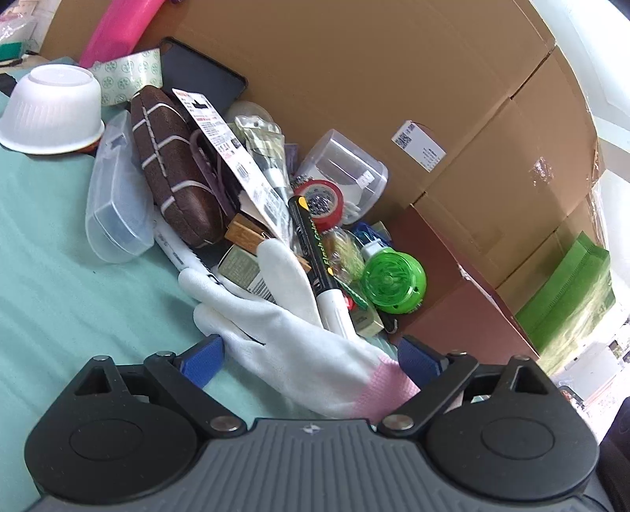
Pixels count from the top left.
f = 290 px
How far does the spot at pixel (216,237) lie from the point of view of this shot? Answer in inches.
The distance between the lens and the spot at pixel (216,237) is 7.0 inches.
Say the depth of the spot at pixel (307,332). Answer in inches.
The spot at pixel (307,332) is at a depth of 5.3 inches.
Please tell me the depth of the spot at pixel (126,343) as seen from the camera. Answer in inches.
The distance between the camera and the spot at pixel (126,343) comes out to 4.7 inches.
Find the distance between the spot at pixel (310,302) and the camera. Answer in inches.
The camera sees the spot at pixel (310,302) at a depth of 5.9 inches.
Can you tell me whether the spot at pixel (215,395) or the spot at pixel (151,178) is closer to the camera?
Checking the spot at pixel (215,395) against the spot at pixel (151,178), the one with less depth is the spot at pixel (215,395).
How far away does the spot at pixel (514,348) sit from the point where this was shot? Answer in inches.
The depth at the spot at pixel (514,348) is 12.6 inches.
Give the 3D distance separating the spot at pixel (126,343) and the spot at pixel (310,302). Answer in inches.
Going straight from the spot at pixel (126,343) to the spot at pixel (310,302) covers 3.8 inches.
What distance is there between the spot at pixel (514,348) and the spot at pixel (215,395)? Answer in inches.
Measured in 3D, the distance from the spot at pixel (514,348) to the spot at pixel (215,395) is 15.1 inches.
